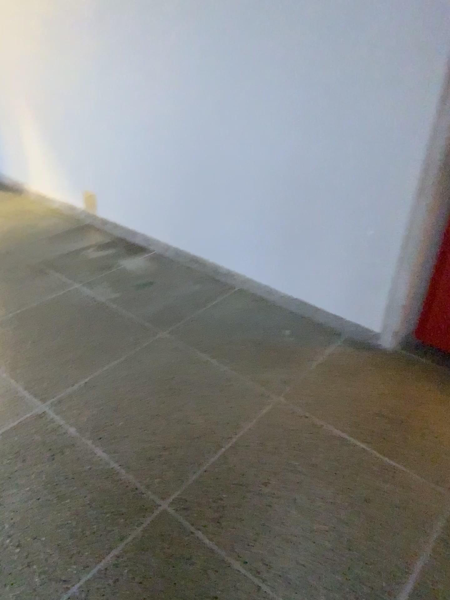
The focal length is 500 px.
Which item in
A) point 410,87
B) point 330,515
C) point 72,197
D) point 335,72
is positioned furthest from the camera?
point 72,197

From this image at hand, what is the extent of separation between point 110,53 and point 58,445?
2202 mm

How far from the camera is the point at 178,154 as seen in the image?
2.82m

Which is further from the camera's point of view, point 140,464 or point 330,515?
point 140,464

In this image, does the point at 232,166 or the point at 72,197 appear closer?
the point at 232,166

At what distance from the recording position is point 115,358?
228 cm

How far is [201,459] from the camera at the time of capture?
1.80 m

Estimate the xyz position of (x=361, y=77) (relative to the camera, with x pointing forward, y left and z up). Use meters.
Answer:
(2.02, -0.56, 0.88)

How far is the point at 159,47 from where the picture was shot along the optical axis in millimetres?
2623

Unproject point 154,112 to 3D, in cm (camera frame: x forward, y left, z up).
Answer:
(281, 39, 102)

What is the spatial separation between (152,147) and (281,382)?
5.26 ft

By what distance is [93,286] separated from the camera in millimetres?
2832

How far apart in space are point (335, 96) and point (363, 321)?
3.45 feet

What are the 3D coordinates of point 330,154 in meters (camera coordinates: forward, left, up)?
(2.23, -0.48, 0.62)

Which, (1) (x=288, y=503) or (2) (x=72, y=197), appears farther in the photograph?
(2) (x=72, y=197)

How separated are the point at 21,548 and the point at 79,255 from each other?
197 cm

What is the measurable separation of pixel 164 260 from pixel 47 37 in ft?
5.26

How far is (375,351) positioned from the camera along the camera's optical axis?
94.6 inches

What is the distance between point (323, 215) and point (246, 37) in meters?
0.89

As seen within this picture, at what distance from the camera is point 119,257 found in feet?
10.3

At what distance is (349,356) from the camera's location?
7.78 ft

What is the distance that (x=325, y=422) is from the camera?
1987 mm

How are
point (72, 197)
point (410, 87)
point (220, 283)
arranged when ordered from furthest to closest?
point (72, 197) > point (220, 283) > point (410, 87)
